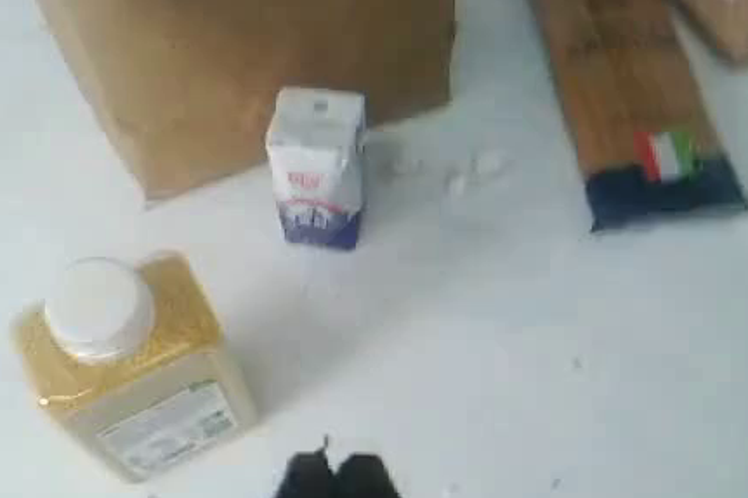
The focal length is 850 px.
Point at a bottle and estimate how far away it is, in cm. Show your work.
Pixel: (129, 361)
Edges: (42, 406), (216, 319)
Apparent span = sqrt((216 - 42)^2 + (406 - 319)^2) = 195 px
Physical span ≈ 7.8 cm
Distance = focal length * physical span / apparent span = 850 * 7.8 / 195 = 34.0 cm
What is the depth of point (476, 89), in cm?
57.5
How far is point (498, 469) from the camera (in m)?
0.449
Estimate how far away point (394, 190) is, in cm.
53.9
